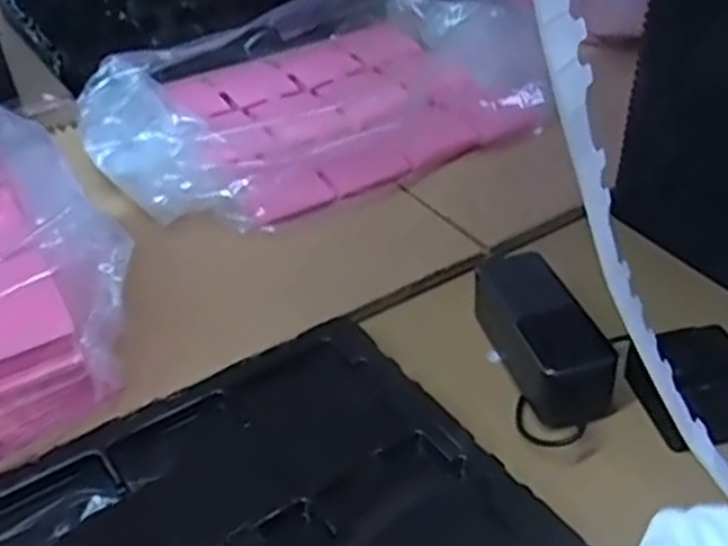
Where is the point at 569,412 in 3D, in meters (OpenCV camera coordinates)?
(0.136, 0.092, 0.533)

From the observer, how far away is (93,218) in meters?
0.544

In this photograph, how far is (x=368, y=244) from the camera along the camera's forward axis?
72.2cm

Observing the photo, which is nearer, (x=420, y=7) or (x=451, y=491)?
(x=451, y=491)

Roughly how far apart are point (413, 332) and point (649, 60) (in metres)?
0.355

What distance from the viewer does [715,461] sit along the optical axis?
1.373 ft

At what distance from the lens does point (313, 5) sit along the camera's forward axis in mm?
1012

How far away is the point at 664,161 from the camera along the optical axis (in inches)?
30.98

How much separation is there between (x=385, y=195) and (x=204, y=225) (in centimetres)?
16.2

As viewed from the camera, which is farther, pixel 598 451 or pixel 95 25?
pixel 95 25

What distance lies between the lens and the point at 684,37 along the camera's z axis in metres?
0.671

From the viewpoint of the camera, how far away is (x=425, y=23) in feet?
3.136

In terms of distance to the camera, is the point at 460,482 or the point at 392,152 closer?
the point at 460,482

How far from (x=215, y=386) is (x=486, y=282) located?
0.208 meters

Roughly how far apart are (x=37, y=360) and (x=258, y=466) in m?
0.151

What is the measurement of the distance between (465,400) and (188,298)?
0.810ft

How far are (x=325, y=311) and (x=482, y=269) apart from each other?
148 millimetres

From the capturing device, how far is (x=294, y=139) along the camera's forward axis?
0.808 metres

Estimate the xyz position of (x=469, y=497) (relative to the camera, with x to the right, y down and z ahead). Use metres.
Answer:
(0.062, 0.132, 0.479)

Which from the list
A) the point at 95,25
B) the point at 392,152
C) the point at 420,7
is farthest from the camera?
the point at 95,25

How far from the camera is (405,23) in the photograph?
1000 millimetres

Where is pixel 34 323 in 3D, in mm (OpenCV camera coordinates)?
(-203, 31, 523)

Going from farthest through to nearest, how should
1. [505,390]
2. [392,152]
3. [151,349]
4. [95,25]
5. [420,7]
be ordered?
[95,25]
[420,7]
[392,152]
[151,349]
[505,390]
